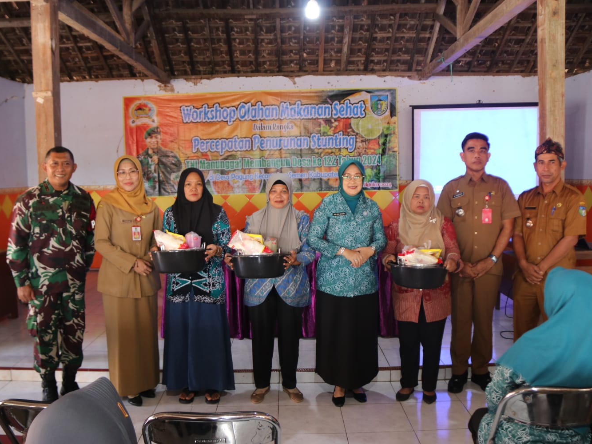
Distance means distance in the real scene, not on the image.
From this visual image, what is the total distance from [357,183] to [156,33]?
14.6ft

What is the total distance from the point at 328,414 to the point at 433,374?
2.28ft

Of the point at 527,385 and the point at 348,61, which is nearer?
the point at 527,385

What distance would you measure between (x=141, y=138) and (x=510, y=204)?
5002mm

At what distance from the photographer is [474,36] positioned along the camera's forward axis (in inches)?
184

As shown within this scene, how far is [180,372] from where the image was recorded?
283 cm

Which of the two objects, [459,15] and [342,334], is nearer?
[342,334]

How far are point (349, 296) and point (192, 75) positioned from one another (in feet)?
16.4

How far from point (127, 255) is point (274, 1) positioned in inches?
167

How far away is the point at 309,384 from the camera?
10.4 ft

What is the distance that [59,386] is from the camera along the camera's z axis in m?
3.08

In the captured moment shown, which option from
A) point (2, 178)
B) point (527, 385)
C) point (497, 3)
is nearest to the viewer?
point (527, 385)

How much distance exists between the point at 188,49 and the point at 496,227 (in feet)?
15.9

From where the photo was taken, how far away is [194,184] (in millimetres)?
2690

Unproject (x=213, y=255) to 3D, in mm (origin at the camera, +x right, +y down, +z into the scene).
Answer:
(-477, 197, 2684)

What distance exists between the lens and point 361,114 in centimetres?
630

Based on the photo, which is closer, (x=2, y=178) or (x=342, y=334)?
(x=342, y=334)

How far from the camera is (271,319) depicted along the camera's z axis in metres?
2.80

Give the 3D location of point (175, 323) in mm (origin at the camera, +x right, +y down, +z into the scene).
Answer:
(-728, 608, 2780)

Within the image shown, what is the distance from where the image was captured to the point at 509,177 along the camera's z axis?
6.41 metres

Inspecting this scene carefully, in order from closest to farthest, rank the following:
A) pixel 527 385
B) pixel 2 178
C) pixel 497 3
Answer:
pixel 527 385
pixel 497 3
pixel 2 178

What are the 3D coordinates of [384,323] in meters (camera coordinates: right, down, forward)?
(0.70, 0.81, 3.72)

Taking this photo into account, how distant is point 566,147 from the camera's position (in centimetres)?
669
